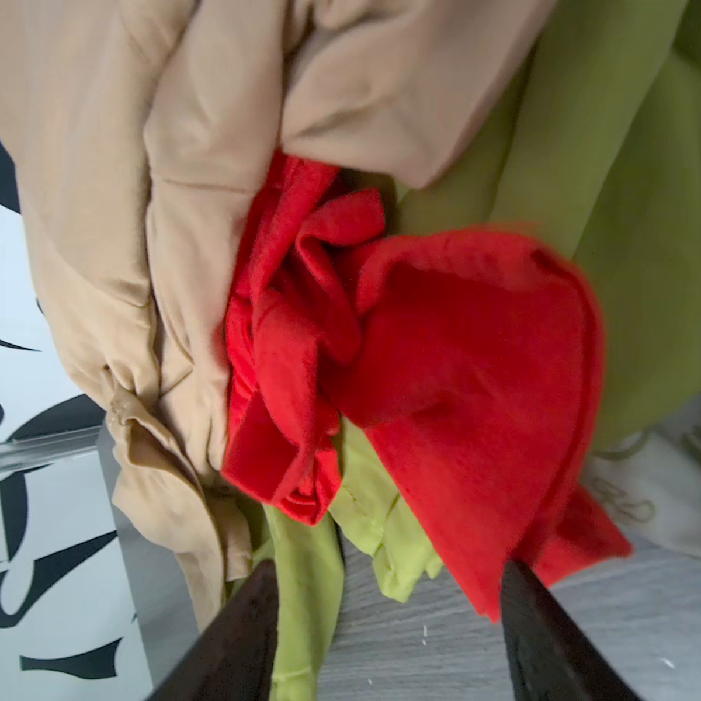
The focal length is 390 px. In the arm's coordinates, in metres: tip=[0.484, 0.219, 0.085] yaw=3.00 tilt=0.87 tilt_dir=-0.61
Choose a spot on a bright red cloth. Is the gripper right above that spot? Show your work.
Bright red cloth: pixel (326, 351)
Where the gripper would land: (449, 538)
Error right in the picture ~ -0.028 m
Error up in the picture ~ 0.049 m
Picture right, in the arm's axes = (cos(yaw), sin(yaw)) = (cos(3.00), sin(3.00)) = (-0.990, 0.141)
Picture up, in the arm's axes = (-sin(yaw), cos(yaw)) = (-0.141, -0.990)
Move = error right * picture right + error up * picture up = -0.028 * (-0.990, 0.141) + 0.049 * (-0.141, -0.990) = (0.021, -0.052) m
Target = tip + move = (0.484, 0.219) + (0.021, -0.052) = (0.505, 0.167) m
Distance to move = sqrt(0.021**2 + (-0.052)**2) = 0.056 m
Lined up (within 0.02 m)? 0.056 >= 0.02, so no
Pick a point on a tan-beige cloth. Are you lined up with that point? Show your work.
Tan-beige cloth: pixel (142, 100)
Where the gripper would land: (449, 538)
Error right in the picture ~ -0.061 m
Error up in the picture ~ 0.110 m
Picture right, in the arm's axes = (cos(yaw), sin(yaw)) = (cos(3.00), sin(3.00)) = (-0.990, 0.141)
Picture up, in the arm's axes = (-sin(yaw), cos(yaw)) = (-0.141, -0.990)
Move = error right * picture right + error up * picture up = -0.061 * (-0.990, 0.141) + 0.110 * (-0.141, -0.990) = (0.045, -0.118) m
Target = tip + move = (0.484, 0.219) + (0.045, -0.118) = (0.529, 0.101) m
Distance to move = sqrt(0.045**2 + (-0.118)**2) = 0.126 m
Lined up (within 0.02 m)? 0.126 >= 0.02, so no
